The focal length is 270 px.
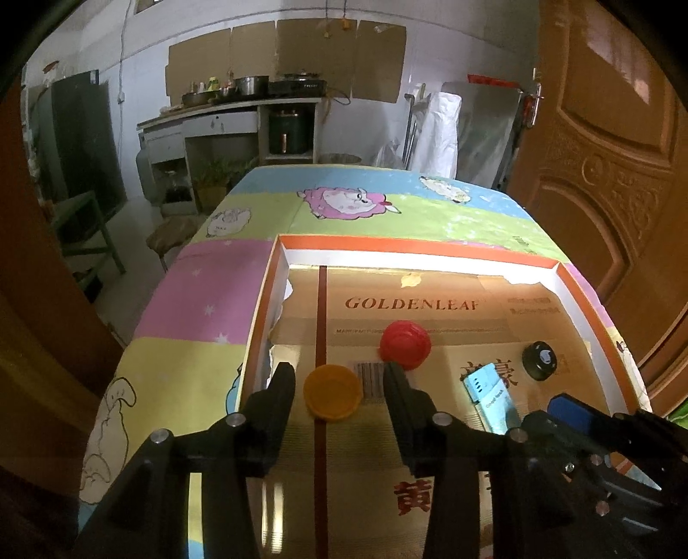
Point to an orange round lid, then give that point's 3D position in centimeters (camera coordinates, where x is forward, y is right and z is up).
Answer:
[333, 396], at (12.9, -0.4, -4.9)

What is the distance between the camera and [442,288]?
0.215 m

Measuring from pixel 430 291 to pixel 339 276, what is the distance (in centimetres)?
7.7

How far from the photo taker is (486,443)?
0.217 ft

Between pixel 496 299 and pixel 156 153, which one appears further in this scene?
pixel 156 153

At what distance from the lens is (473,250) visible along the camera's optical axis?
8.43 inches

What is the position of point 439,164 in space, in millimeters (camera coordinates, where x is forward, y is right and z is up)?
(1130, 491, 681)

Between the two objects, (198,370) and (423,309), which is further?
(423,309)

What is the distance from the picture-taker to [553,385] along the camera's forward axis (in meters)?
0.146

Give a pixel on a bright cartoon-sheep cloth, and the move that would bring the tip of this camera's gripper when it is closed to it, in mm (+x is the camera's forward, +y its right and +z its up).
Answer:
(344, 202), offset (198, 5, 162)

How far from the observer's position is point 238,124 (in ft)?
3.796

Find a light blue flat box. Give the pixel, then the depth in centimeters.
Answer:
[490,394], 13.2 centimeters

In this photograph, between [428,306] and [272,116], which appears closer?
[428,306]

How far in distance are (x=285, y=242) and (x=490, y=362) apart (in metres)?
0.179

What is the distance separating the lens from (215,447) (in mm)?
63

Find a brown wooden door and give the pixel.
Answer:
(602, 151)

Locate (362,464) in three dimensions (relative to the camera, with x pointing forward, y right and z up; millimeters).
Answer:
(117, 11, -84)

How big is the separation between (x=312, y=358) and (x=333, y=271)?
90mm

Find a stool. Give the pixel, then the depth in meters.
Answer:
[172,232], 0.936 meters

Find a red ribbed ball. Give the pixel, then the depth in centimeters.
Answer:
(405, 344), 15.1 centimeters

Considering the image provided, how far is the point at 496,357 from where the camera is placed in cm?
16.2

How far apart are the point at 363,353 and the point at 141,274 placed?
58.48 inches

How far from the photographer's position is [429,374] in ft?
0.501
